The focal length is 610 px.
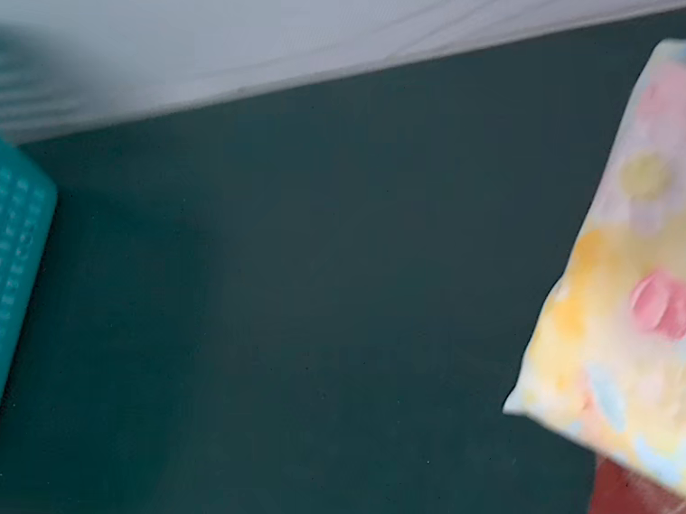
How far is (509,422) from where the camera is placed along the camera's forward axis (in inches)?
12.94

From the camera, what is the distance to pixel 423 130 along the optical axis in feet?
1.42

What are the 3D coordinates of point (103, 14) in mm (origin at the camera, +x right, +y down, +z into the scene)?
(-138, -140, 491)

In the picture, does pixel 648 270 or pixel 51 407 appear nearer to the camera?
pixel 648 270

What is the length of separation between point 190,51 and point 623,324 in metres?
0.36

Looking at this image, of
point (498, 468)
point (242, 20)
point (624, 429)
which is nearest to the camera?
point (624, 429)

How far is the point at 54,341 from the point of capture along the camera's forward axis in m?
0.53

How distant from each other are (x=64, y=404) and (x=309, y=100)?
262 millimetres

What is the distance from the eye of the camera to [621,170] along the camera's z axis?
0.29 meters

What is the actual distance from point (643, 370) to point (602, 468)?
0.222 ft

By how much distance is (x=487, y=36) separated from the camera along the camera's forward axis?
0.43 m

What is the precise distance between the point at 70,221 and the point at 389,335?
0.29 meters

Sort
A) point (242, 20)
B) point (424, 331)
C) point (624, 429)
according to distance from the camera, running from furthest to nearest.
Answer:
1. point (242, 20)
2. point (424, 331)
3. point (624, 429)

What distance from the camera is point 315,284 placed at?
43.1 cm

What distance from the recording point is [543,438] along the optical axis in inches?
12.40

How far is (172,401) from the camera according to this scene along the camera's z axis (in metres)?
0.46

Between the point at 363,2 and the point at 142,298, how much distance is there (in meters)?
0.25

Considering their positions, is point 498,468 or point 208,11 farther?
point 208,11

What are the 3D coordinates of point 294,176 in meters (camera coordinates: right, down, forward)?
(-0.027, -0.050, 0.474)

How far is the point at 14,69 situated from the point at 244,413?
293 mm

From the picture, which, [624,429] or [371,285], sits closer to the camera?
[624,429]

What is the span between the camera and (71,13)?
19.47 inches

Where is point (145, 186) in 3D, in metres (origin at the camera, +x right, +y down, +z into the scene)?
(-0.133, -0.044, 0.543)
